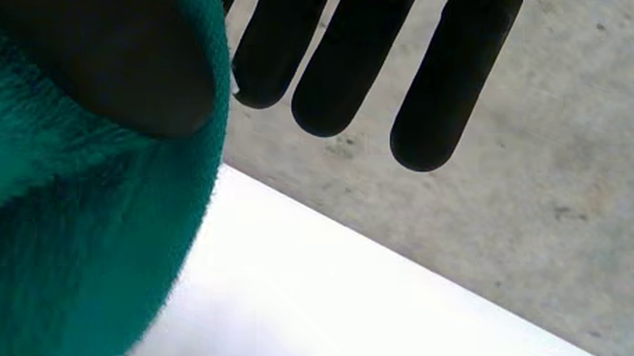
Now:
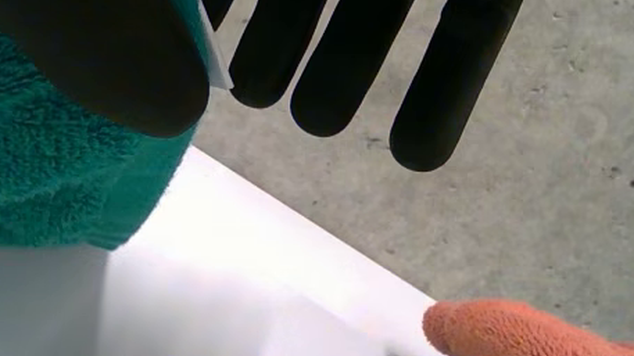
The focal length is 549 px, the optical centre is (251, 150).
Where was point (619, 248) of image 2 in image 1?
out of view
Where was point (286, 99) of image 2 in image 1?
[456, 173]
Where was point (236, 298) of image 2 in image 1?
out of view
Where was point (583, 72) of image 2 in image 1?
out of view
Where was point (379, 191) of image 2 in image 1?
[575, 267]
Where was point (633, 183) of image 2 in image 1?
out of view
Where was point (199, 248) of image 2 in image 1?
out of view
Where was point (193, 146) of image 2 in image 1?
[355, 231]
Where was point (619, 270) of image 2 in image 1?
out of view
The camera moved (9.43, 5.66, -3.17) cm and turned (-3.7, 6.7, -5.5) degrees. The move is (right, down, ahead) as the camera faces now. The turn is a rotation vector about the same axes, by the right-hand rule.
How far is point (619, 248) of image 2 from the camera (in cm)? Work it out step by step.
Match in image 1: out of view, so can't triangulate
Depth by eye ≈ 54.0 cm
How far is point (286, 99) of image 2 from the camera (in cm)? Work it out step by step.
Match in image 1: (456, 173)
Lens distortion: small
Corrected for the turn = (456, 173) rotated by (3.7, -6.7, 5.5) degrees = (384, 153)
Shift in x = 384 - 286 = 98 px
Pixels from centre = 384 - 251 = 133 px
Depth = (focal length · move right - pixels from centre · move ahead) / shift = (549 · 9.43 - 133 · (-3.17)) / 98 = (5177.07 - (-421.61)) / 98 = 5598.68 / 98 = 57.1 cm
